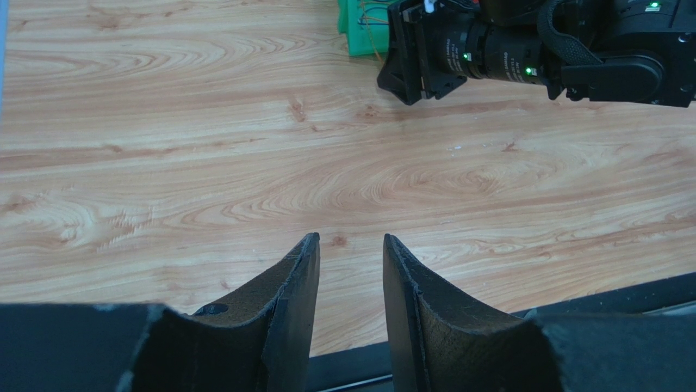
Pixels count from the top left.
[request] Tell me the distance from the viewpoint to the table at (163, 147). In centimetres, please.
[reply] Along the camera's viewing axis, the table at (163, 147) is 40.2 centimeters out.
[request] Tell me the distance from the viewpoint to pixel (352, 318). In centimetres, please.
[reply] Along the camera's viewing axis, pixel (352, 318) is 38.4 centimeters out.
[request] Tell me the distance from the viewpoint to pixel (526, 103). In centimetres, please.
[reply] Along the camera's viewing axis, pixel (526, 103) is 49.5 centimeters out.
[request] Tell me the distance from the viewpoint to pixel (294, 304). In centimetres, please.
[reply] Along the camera's viewing axis, pixel (294, 304) is 8.2 centimeters out.
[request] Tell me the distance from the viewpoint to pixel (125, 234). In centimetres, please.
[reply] Along the camera's viewing axis, pixel (125, 234) is 37.1 centimeters out.
